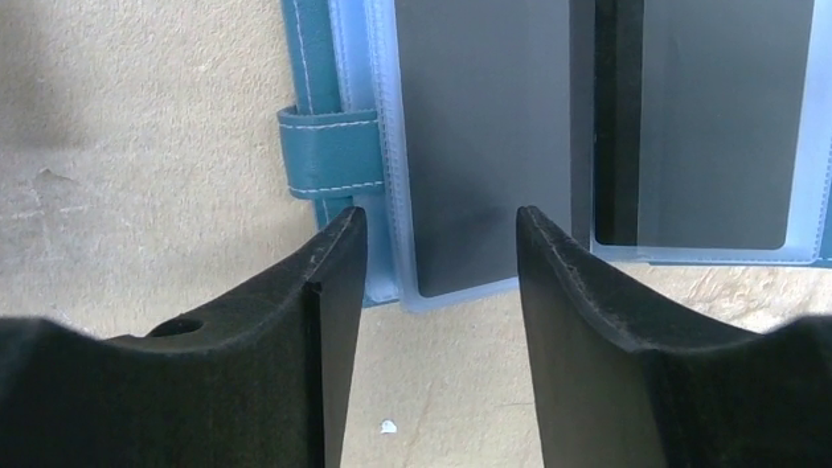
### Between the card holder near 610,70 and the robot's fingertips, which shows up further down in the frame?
The robot's fingertips are further down in the frame.

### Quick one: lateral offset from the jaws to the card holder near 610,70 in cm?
Best guess: 4.6 centimeters to the right.

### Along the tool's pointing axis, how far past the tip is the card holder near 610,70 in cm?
3.5 centimeters more.

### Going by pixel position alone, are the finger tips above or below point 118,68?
The finger tips appear below point 118,68 in the photo.

